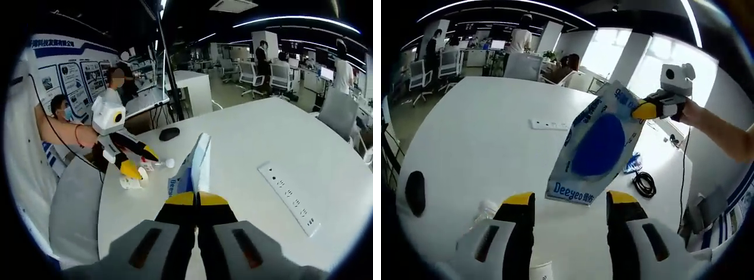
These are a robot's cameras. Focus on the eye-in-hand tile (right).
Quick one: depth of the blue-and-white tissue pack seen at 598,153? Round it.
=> 20 cm, roughly.
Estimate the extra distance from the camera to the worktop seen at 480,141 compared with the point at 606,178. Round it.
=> Around 4 cm, I think.
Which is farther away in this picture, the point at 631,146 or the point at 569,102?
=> My answer is the point at 569,102.
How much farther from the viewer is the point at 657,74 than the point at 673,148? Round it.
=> Approximately 85 cm.
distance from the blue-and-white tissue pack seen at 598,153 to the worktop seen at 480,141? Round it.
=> Looks like 30 cm.
